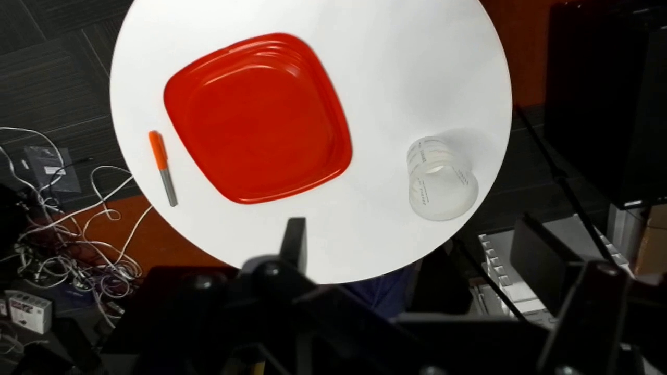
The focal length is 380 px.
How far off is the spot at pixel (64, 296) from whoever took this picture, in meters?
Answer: 1.817 m
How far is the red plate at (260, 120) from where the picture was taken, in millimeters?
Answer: 575 mm
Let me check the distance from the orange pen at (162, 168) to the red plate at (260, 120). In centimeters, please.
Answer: 19.7 cm
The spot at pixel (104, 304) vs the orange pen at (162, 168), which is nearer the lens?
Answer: the orange pen at (162, 168)
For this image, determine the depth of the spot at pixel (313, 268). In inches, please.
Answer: 29.8 in
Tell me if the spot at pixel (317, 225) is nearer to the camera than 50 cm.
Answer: no
